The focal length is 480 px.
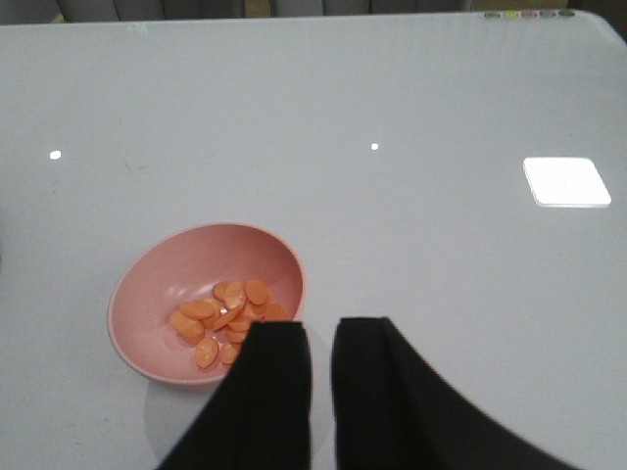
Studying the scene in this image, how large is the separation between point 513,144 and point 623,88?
0.188m

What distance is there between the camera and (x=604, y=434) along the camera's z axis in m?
0.311

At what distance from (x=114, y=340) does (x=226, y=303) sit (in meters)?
0.092

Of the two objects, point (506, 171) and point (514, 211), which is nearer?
point (514, 211)

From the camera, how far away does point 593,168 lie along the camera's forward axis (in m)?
0.490

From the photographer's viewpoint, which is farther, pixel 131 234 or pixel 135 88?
pixel 135 88

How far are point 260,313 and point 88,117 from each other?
393 millimetres

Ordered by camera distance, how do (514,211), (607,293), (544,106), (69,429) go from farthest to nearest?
(544,106) → (514,211) → (607,293) → (69,429)

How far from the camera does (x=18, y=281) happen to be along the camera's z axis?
0.428 metres

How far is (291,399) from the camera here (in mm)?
91

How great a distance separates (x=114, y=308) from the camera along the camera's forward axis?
1.091 feet

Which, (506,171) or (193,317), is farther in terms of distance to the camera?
(506,171)

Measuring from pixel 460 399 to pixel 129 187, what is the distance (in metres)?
0.484

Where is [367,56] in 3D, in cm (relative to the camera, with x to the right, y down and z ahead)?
(8.0, -23.6, 68.3)

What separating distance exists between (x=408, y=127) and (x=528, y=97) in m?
0.160

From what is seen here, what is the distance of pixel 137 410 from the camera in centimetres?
33.9

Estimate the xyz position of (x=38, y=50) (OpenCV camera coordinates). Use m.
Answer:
(-0.422, -0.269, 0.754)

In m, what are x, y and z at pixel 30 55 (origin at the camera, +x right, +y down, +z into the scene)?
(-0.428, -0.258, 0.744)

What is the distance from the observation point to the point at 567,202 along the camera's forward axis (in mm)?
460

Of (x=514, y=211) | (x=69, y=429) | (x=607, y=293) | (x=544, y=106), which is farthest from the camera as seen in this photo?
(x=544, y=106)

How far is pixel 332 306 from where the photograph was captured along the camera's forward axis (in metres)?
0.388

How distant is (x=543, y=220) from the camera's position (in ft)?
1.459

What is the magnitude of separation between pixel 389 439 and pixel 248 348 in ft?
0.122
